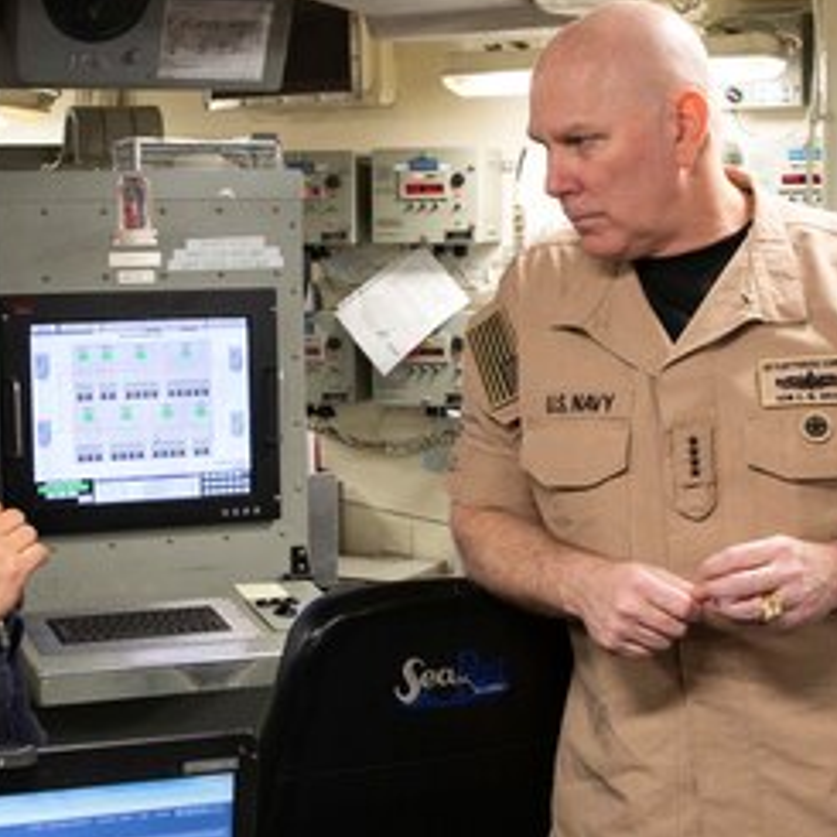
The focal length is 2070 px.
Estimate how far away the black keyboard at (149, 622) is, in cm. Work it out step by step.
Edge pixels: (50, 632), (224, 616)
Physical span: about 35.7 cm
Span in the image = sqrt((224 - 50)^2 + (632 - 616)^2) = 175 px
Depth = focal length * physical span / span in the image = 2070 * 35.7 / 175 = 422.3 cm
